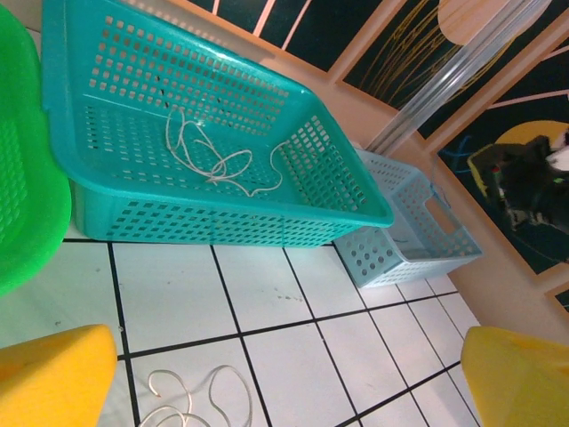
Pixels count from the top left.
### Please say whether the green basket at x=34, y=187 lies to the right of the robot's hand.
No

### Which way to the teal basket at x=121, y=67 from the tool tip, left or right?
Left, judging by the image.

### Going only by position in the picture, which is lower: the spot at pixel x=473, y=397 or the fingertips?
The spot at pixel x=473, y=397 is lower in the picture.

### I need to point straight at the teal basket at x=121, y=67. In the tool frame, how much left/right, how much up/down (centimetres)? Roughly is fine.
The gripper should go 18 centimetres left and 5 centimetres up.

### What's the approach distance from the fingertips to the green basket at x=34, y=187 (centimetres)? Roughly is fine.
11 centimetres.

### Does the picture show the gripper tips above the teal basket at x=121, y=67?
No.

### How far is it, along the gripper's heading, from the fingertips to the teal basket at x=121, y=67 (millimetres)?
About 353 millimetres, forward only.

